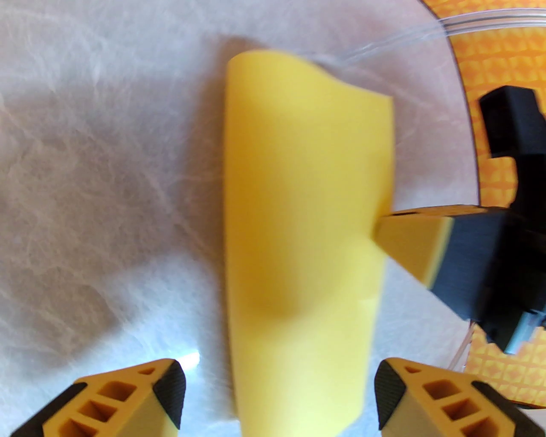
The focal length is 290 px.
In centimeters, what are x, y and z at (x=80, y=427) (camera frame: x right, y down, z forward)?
(-4.9, 5.1, 4.5)

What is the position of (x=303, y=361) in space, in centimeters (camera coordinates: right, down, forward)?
(1.6, 6.5, 13.0)

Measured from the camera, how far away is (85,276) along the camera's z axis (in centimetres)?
9.6

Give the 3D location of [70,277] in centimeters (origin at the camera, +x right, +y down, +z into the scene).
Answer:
(-8.1, 1.9, 9.2)

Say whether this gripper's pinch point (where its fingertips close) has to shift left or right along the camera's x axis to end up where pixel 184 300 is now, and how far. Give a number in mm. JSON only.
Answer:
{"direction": "left", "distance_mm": 35}

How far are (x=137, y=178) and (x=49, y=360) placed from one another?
9.2 centimetres

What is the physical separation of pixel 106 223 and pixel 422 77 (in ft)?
1.20

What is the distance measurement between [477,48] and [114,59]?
0.71 m

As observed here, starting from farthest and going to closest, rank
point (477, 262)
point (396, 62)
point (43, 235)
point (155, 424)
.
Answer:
point (396, 62) → point (477, 262) → point (43, 235) → point (155, 424)

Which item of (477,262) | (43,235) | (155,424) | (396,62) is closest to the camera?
(155,424)

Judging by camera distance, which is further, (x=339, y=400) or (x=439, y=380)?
(x=339, y=400)

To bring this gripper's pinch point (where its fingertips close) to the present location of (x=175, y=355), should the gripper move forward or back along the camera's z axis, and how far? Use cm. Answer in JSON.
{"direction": "forward", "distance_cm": 3.0}

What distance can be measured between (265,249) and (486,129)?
0.16 metres

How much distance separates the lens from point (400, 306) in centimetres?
25.4

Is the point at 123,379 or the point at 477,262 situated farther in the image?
the point at 477,262

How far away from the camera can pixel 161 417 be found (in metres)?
0.07

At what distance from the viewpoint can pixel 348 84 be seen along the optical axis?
188 millimetres

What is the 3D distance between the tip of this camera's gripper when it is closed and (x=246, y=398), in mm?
60

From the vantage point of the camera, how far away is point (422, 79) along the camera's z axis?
0.28 m

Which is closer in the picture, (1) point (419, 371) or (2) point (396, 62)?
(1) point (419, 371)

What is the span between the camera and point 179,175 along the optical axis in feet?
0.40

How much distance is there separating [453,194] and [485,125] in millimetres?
243

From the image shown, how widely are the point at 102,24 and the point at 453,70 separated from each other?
567 mm

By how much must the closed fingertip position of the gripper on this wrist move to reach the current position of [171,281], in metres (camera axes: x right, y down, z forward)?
(-0.039, -0.023, 0.029)

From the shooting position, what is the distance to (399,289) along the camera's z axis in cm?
24.8

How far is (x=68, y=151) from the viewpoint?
8.9cm

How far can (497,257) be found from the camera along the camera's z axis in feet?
0.36
